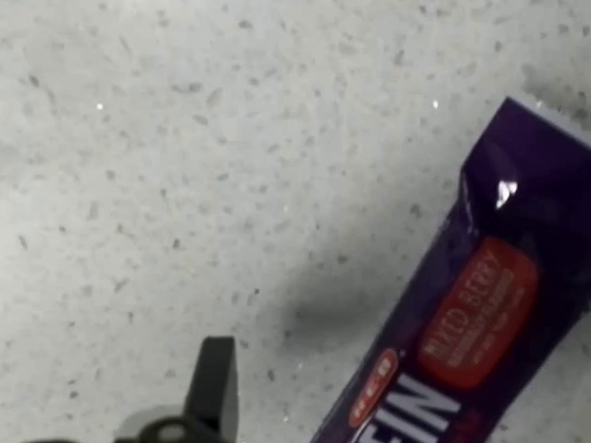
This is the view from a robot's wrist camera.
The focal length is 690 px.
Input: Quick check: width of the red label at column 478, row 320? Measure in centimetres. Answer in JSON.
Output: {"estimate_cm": 1.9}
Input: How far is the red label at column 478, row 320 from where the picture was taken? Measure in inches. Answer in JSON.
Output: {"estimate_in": 6.4}
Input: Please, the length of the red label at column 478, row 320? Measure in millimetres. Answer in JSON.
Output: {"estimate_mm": 36}
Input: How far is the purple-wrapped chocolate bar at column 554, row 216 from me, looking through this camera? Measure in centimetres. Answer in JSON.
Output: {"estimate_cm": 16.0}
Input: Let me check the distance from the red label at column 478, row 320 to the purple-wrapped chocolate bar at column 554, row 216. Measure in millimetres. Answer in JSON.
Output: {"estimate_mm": 30}
